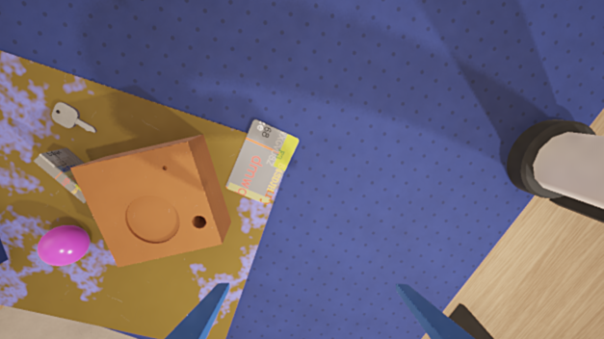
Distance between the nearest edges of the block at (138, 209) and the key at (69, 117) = 1.0 inches
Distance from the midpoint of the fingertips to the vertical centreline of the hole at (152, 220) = 5.6 inches
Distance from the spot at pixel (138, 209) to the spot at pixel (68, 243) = 3.7 inches
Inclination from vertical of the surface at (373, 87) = 90 deg
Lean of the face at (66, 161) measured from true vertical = 0 deg
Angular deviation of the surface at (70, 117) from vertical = 89 deg
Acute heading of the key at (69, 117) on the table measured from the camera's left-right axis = 33 deg
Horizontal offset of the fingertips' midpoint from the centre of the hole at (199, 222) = 3.9 inches
